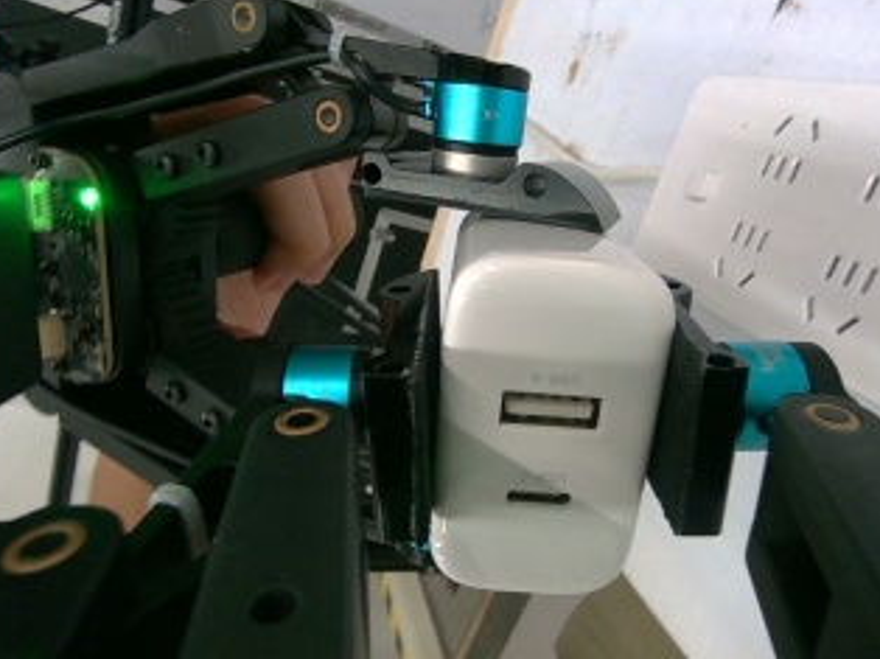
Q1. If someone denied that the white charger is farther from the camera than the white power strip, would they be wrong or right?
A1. right

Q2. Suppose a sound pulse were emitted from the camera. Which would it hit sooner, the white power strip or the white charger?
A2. the white charger

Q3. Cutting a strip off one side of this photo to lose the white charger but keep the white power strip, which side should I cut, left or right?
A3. left

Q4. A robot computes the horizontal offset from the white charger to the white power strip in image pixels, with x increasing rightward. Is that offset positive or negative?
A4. positive

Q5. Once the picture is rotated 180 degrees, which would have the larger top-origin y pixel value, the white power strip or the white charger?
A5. the white power strip

